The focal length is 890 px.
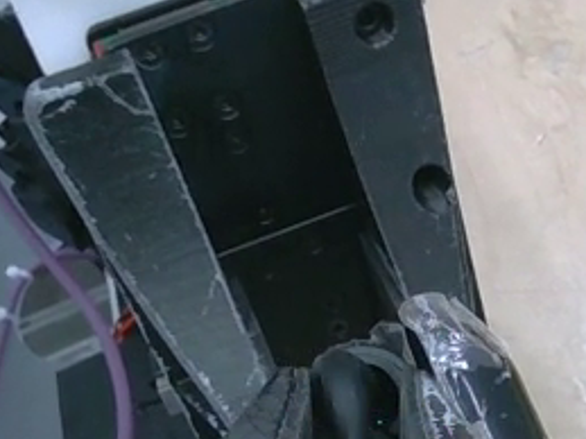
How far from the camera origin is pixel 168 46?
0.17 meters

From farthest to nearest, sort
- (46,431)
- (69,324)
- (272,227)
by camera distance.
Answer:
(69,324) → (46,431) → (272,227)

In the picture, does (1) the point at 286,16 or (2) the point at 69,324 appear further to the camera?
(2) the point at 69,324

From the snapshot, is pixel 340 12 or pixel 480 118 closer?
pixel 340 12

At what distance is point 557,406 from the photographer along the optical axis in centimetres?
40.9

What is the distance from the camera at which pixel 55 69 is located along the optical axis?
0.18 metres

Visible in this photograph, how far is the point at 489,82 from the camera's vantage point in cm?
54.3

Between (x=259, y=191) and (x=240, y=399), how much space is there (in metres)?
0.05

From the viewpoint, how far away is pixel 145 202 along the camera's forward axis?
0.17 meters

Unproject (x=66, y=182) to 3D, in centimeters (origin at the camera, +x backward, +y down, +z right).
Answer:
(-16.4, -0.6, -4.0)

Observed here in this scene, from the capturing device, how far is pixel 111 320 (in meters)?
0.53

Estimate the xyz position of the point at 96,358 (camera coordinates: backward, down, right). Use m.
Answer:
(-0.518, 0.080, -0.112)

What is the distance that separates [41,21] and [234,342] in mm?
74

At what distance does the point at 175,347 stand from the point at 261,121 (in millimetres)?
49

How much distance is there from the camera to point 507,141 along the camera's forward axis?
0.51 m

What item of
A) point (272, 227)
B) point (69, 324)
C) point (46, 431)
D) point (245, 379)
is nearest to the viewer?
point (245, 379)

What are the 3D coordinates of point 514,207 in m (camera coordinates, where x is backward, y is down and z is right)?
(-0.484, -0.007, 0.122)

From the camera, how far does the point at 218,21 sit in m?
0.17

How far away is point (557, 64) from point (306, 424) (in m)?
0.46

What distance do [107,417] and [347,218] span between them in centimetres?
33.4

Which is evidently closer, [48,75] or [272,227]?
[48,75]

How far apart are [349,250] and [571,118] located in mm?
346

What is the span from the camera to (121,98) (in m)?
0.16
